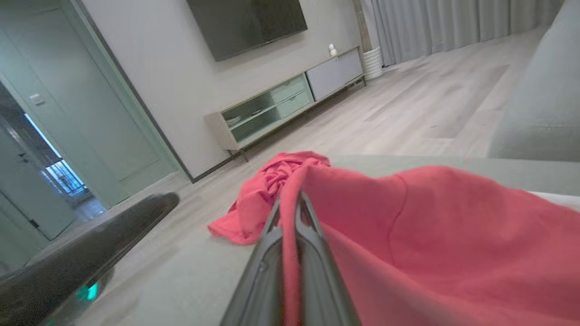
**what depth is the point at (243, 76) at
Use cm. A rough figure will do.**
About 228cm from the camera.

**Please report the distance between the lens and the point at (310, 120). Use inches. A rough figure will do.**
I'd say 98in.

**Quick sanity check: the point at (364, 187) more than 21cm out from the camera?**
no

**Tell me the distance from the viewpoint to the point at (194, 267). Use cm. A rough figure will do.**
That's 35cm.

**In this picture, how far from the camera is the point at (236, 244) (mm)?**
349mm or so.

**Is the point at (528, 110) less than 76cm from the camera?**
yes

